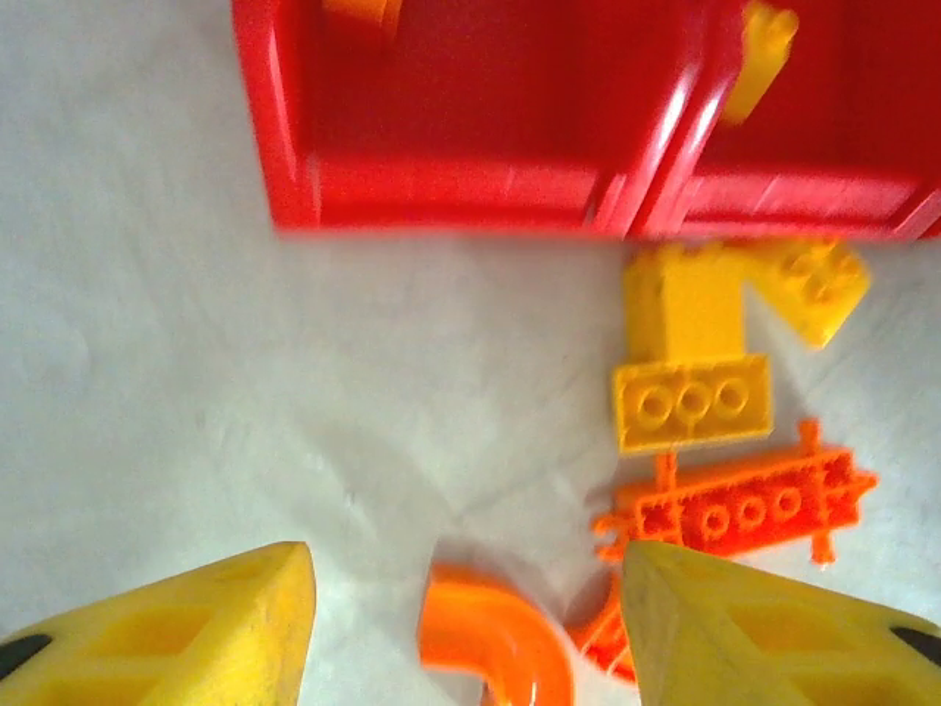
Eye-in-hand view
How far apart, point to point, are the yellow brick @ (668,403) and the curved orange lego @ (478,628), in inches?
=> About 4.4 inches
What's the yellow brick @ (668,403)'s width, in inches?
=> About 1.2 inches
In this picture, how far from the camera is the yellow brick @ (668,403), in inches?
=> About 8.5 inches
